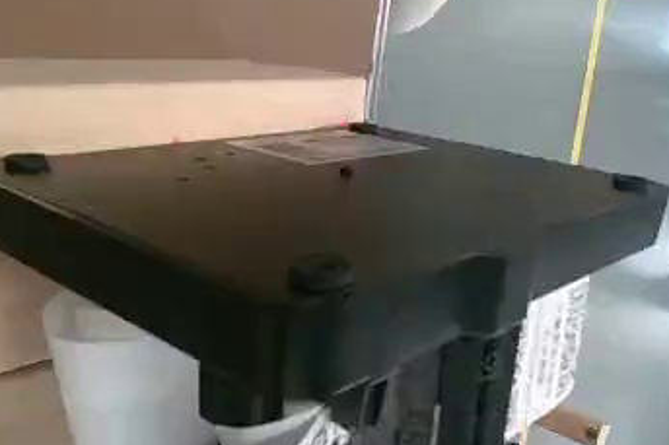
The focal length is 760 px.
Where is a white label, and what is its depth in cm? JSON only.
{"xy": [319, 148], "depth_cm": 29.5}
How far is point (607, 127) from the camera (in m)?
2.569
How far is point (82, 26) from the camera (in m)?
0.348
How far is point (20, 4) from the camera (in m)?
0.325
